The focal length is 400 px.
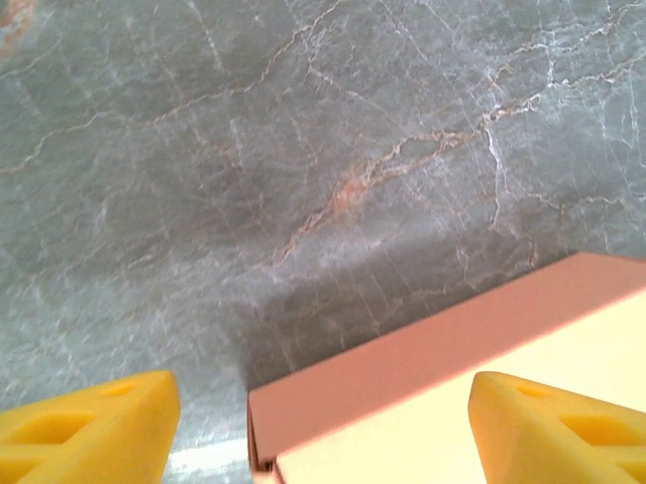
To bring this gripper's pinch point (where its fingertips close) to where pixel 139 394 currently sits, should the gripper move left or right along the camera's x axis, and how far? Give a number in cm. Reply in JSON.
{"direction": "left", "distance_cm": 3.6}

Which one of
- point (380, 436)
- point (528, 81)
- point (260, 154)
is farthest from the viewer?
point (528, 81)

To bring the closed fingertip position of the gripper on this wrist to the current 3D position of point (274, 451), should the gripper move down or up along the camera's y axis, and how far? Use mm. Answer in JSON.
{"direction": "down", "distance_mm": 22}

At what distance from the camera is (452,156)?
151 millimetres

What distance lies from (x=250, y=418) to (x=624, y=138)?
0.618ft

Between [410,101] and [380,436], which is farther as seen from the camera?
[410,101]

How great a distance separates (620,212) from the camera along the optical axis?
172mm

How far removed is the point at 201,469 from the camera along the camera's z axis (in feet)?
0.466

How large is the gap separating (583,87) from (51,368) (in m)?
0.223

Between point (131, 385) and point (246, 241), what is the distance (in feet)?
0.210

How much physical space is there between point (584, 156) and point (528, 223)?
0.038 meters

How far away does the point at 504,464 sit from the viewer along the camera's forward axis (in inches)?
3.05

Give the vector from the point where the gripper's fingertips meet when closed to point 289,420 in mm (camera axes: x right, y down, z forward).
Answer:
(-10, 18, 24)

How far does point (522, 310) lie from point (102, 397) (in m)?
0.130

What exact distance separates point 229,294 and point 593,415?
105 mm

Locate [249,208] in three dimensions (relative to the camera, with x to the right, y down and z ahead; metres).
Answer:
(-0.023, -0.012, 0.135)

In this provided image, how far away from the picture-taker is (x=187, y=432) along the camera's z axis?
139 mm

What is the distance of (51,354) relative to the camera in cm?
12.6

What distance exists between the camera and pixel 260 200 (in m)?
0.136

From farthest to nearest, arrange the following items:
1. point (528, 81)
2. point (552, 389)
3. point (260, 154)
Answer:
point (528, 81), point (260, 154), point (552, 389)

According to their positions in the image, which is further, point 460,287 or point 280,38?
point 460,287

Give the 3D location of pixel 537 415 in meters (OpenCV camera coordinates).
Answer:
(0.038, 0.030, 0.068)

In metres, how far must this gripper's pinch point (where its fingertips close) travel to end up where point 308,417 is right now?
0.029

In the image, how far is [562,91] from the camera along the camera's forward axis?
0.159 m

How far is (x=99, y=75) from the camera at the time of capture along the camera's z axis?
0.120 metres

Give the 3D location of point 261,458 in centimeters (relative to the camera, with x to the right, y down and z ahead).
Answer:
(-1.5, 5.8, 10.6)

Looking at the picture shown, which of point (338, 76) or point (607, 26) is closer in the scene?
point (338, 76)
